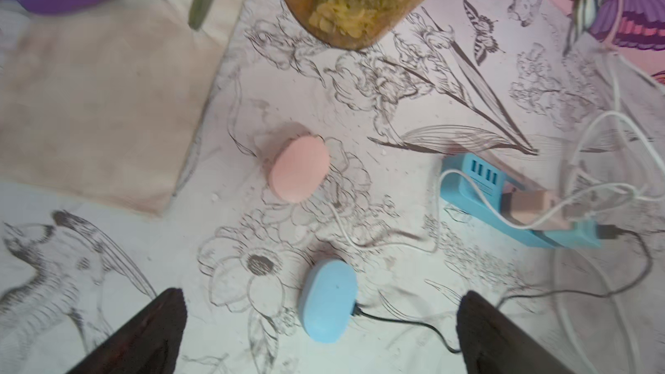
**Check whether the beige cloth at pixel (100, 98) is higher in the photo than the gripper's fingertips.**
Yes

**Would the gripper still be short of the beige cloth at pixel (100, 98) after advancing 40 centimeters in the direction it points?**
No

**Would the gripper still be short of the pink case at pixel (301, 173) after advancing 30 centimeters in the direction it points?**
No

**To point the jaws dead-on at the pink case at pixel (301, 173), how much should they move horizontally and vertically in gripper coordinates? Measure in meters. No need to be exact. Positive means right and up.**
-0.02, -0.04

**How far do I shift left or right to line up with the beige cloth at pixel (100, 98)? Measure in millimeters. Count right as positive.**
-167

